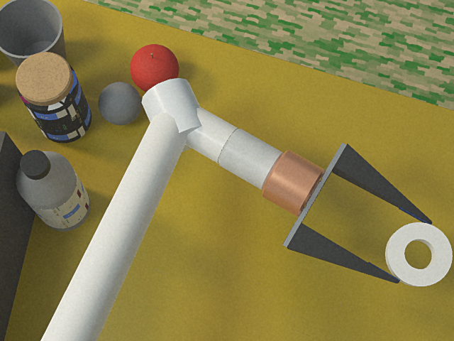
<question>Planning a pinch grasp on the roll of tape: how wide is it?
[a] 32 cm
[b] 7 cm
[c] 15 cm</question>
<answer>[b]</answer>
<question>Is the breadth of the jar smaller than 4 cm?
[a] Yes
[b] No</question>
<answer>[b]</answer>
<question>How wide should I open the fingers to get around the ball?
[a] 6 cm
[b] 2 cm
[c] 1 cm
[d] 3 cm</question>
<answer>[a]</answer>
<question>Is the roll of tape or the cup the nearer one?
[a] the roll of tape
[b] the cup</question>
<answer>[a]</answer>
